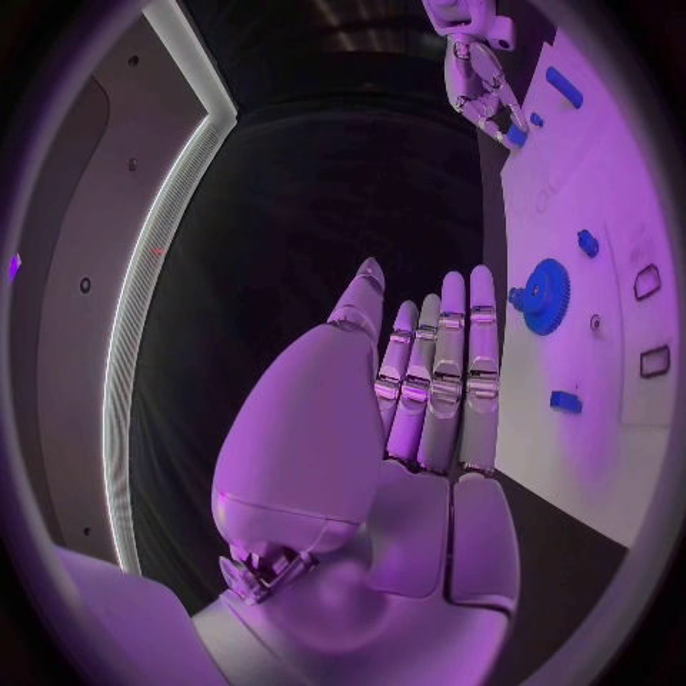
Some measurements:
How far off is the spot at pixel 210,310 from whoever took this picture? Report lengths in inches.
26.2 inches from the camera.
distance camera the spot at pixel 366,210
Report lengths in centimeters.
Roughly 58.6 centimeters.
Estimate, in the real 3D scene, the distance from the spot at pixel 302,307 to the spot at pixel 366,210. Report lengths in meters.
About 0.333 meters, straight-line.
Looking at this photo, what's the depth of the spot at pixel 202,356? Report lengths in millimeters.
About 644 millimeters.
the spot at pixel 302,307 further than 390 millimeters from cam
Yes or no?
yes
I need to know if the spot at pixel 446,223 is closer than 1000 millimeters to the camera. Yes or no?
yes
